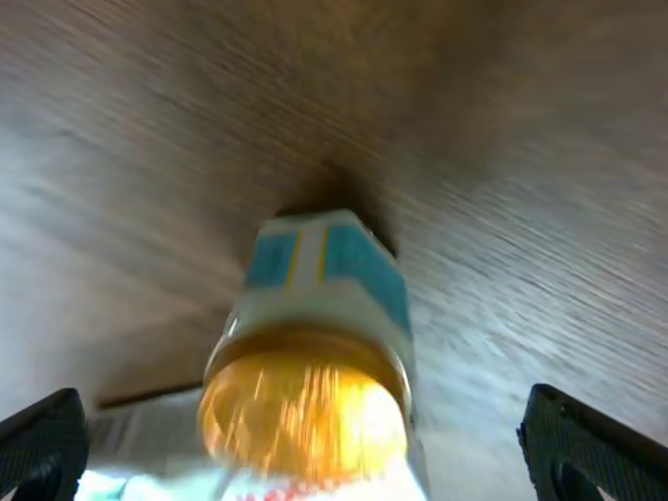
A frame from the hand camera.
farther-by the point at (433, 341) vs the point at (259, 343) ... 62 mm
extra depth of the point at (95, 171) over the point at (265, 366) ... 40 mm
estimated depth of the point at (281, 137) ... 105 mm
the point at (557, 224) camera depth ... 114 mm
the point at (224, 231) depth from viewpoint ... 120 mm
